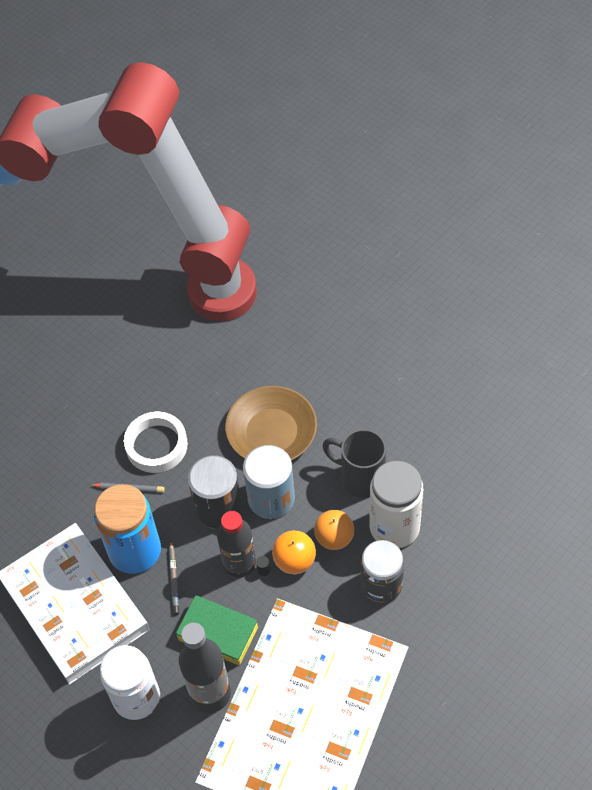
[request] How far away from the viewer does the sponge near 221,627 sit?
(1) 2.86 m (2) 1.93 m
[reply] (2)
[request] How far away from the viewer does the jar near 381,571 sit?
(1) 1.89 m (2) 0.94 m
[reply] (1)
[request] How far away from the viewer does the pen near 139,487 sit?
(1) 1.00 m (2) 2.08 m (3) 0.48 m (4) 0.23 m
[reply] (2)
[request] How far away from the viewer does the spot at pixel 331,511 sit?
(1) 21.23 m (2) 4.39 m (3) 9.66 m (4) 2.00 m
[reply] (4)
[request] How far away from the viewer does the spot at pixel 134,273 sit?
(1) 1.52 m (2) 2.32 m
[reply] (2)
